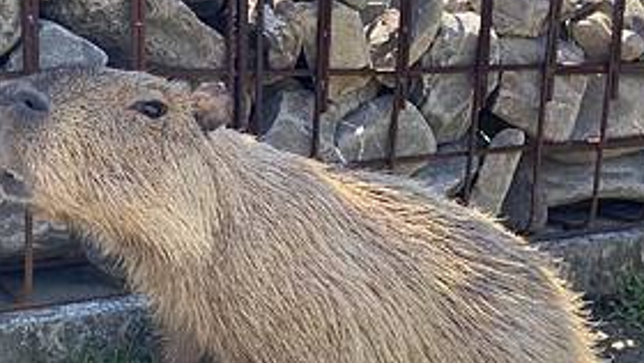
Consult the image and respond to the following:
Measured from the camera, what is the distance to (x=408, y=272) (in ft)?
10.1

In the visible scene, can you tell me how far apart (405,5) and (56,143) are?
1992 mm

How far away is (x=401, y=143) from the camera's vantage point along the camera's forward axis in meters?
4.33

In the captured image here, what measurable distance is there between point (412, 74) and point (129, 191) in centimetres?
189

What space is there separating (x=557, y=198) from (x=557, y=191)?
1.2 inches

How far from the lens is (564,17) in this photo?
4.87 meters

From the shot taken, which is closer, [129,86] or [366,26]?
[129,86]

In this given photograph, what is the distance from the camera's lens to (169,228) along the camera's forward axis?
8.69 feet

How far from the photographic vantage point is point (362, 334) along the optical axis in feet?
9.73

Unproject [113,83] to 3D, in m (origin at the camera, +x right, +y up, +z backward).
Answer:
(-0.49, 0.23, -2.58)

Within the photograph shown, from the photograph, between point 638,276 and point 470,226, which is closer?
point 470,226

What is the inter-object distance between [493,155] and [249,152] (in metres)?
1.88

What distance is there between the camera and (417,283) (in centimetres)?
310

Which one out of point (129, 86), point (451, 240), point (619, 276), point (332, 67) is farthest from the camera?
point (619, 276)

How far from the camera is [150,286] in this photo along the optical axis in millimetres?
2830

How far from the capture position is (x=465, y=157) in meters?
4.51

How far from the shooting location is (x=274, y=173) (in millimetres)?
2963

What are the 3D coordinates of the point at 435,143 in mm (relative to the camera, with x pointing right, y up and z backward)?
(455, 152, -4461)

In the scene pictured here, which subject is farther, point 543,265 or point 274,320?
point 543,265

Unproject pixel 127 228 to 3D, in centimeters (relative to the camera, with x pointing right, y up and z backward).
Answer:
(-47, -11, -262)

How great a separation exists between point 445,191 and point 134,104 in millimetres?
2110

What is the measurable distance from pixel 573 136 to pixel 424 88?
0.81 meters

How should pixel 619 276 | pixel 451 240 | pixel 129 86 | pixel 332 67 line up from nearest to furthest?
pixel 129 86 < pixel 451 240 < pixel 332 67 < pixel 619 276
